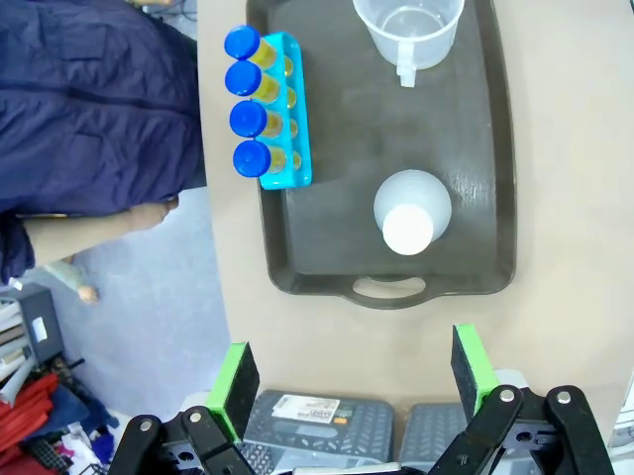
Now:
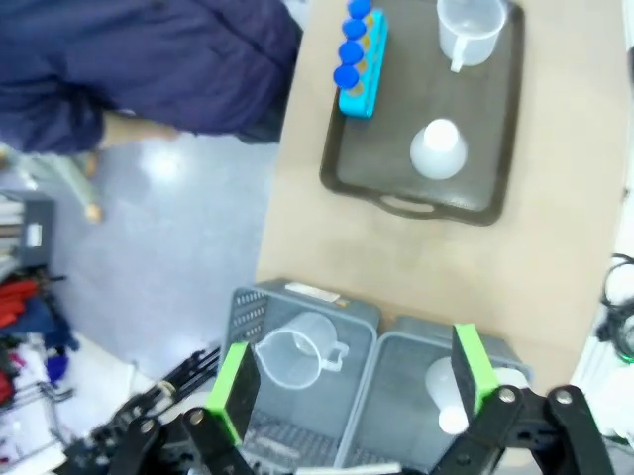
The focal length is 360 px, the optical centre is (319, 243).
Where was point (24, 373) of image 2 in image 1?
[75, 460]
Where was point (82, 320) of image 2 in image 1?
[112, 397]
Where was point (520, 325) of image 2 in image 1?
[558, 378]
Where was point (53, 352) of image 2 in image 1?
[95, 434]
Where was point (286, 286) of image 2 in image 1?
[275, 409]
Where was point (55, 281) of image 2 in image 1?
[75, 366]
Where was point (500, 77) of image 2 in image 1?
[473, 72]
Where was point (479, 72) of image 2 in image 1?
[442, 73]
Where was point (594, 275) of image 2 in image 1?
out of view
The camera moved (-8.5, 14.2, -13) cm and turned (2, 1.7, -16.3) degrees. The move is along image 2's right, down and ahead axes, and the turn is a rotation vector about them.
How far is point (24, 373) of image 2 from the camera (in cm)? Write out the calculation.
Same point in image 1: (75, 460)
Lens distortion: too large to triangulate
Depth ≈ 210.2 cm
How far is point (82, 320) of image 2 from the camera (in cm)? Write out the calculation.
Same point in image 1: (112, 397)
Lens distortion: too large to triangulate
Depth ≈ 213.6 cm
